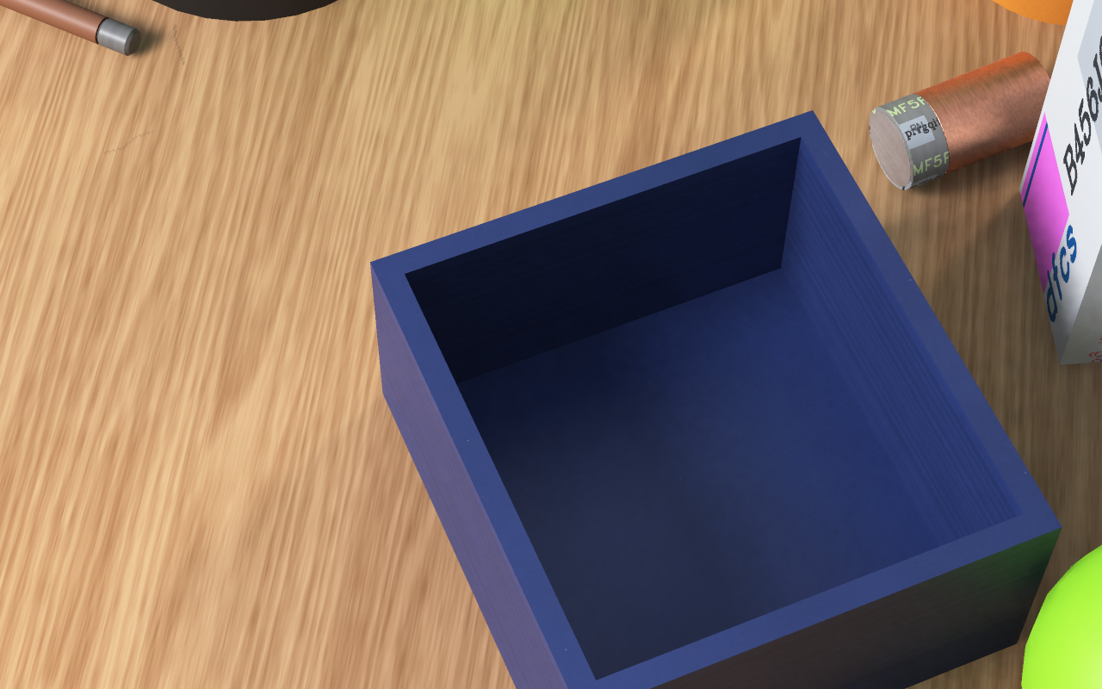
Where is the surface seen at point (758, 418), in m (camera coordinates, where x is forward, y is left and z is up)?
(0.700, -0.058, -0.021)

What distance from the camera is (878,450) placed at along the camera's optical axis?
2.279ft

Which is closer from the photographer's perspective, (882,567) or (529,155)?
(882,567)

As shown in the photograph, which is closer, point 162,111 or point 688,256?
point 688,256

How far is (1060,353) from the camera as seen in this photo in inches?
27.99

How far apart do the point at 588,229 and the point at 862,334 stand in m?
0.081

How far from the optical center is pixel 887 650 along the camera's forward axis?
2.071 ft

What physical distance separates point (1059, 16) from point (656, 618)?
0.798 ft

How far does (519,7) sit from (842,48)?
0.332 feet

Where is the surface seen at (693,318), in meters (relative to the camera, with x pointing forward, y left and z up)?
(0.717, -0.041, 0.008)

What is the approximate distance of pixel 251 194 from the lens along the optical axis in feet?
2.436

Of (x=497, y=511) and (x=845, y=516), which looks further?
(x=845, y=516)

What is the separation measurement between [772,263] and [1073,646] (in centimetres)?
16.7

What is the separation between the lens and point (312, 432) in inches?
27.55

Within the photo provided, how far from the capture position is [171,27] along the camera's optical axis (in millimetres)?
776

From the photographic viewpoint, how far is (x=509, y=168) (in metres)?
0.748

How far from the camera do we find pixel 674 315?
718 mm
